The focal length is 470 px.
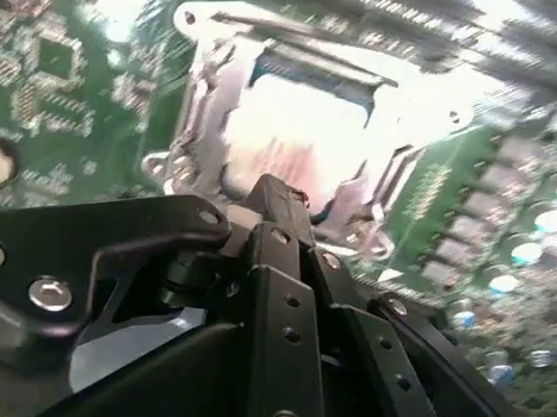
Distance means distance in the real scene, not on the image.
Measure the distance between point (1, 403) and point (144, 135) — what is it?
134 mm

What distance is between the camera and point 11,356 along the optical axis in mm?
63

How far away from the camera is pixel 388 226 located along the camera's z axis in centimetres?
18.6

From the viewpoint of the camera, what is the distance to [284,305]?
0.090 metres

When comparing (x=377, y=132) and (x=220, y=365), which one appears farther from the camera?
(x=377, y=132)

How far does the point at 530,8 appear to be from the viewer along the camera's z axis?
149mm

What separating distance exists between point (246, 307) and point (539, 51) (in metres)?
0.127

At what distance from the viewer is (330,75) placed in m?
0.160

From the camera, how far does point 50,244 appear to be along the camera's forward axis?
0.076 metres

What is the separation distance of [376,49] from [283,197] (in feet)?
0.186

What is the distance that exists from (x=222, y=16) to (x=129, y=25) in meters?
0.034

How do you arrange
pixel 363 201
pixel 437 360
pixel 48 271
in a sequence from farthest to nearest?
pixel 363 201
pixel 437 360
pixel 48 271

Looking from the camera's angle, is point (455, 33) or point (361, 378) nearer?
point (361, 378)

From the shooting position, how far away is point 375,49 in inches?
6.21

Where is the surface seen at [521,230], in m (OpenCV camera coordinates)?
(0.090, 0.008, 0.181)

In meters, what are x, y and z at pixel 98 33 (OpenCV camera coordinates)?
(-0.064, -0.063, 0.166)

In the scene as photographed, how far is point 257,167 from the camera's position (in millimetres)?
173

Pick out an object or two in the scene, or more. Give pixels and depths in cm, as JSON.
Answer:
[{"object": "cpu", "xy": [298, 136], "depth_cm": 16.7}]
